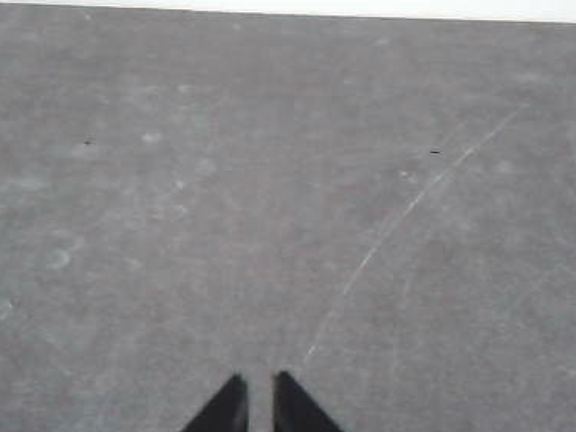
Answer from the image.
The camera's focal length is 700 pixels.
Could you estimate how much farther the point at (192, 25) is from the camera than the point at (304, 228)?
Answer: About 27 centimetres.
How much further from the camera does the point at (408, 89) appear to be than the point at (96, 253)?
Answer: About 21 centimetres.
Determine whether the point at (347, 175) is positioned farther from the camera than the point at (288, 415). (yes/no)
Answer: Yes.
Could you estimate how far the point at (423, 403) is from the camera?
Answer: About 28 centimetres.
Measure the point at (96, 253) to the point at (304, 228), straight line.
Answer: About 11 centimetres.
